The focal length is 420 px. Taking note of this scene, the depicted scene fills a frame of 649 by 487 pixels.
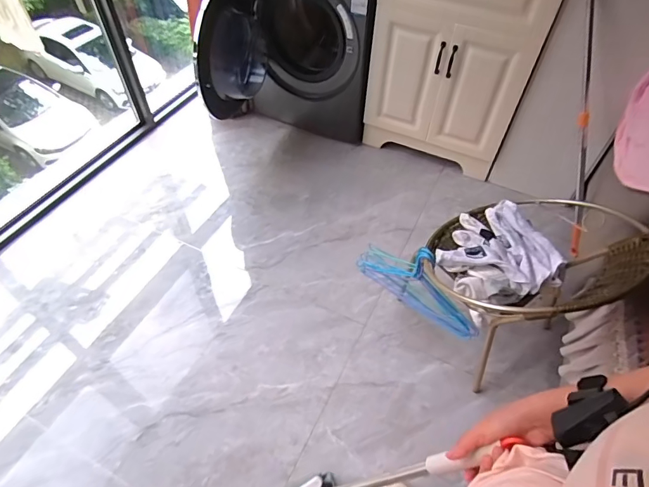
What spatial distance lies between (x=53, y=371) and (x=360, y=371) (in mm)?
1573

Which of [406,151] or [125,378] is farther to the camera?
[406,151]

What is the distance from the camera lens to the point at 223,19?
5.102ft

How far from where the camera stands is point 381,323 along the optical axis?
144.5 cm

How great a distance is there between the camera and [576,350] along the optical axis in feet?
3.51

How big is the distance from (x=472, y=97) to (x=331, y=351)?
1.11 meters

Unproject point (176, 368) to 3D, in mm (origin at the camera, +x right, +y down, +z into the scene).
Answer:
(-456, 384, 1299)

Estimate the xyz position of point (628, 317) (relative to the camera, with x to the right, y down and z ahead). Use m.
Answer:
(0.725, 0.176, 1.005)

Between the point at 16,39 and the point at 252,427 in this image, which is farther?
the point at 16,39

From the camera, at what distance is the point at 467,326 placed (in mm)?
1230

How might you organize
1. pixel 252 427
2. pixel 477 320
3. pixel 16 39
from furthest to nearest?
1. pixel 16 39
2. pixel 252 427
3. pixel 477 320

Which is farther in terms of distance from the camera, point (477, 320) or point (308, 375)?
point (308, 375)

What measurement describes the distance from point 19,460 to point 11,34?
1.63 meters

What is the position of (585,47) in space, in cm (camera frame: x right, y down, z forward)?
(90.2, -67.5, 145.4)

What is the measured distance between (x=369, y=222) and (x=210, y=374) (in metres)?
0.84

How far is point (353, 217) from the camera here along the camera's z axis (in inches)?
68.90

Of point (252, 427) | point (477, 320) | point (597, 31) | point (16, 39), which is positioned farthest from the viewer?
point (16, 39)

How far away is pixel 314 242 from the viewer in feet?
5.47

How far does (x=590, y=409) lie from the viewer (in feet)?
1.30

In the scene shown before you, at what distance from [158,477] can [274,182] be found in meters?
1.18

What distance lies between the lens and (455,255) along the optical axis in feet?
3.90

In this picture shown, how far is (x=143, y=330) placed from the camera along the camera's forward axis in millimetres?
1420

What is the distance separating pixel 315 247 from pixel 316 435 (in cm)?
68.7
